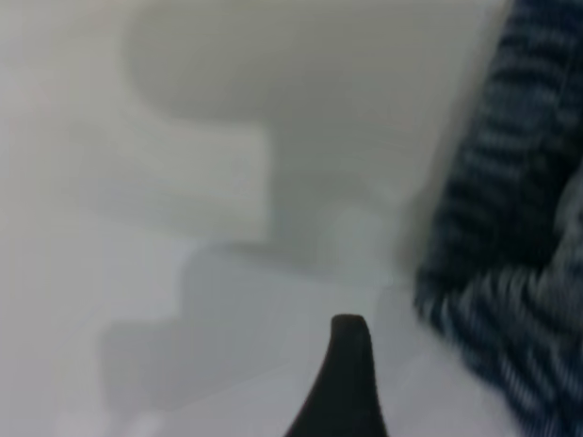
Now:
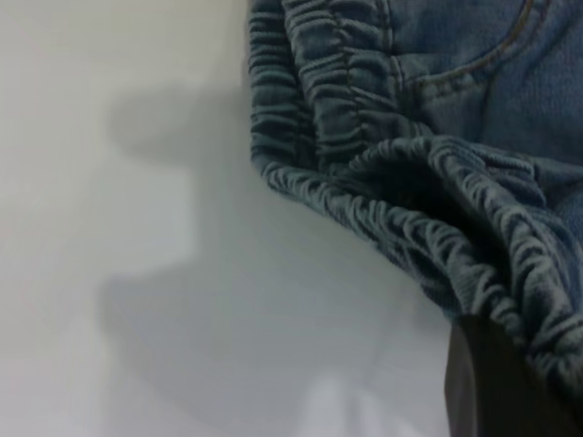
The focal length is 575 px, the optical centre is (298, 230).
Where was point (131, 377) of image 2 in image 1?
out of view
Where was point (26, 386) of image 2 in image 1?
out of view
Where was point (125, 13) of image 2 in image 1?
out of view
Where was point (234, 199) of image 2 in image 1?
out of view
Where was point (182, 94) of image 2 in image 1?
out of view
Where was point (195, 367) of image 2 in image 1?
out of view
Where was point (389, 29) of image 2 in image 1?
out of view
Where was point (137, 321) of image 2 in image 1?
out of view
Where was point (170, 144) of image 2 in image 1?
out of view
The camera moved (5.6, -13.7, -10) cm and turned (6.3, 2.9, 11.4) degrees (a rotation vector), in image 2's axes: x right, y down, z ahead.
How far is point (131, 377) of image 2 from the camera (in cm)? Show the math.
Same point in image 1: out of view, so can't triangulate
Depth by eye ≈ 23.8 cm
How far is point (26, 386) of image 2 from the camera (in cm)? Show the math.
Same point in image 1: out of view, so can't triangulate
Depth by eye ≈ 23.2 cm
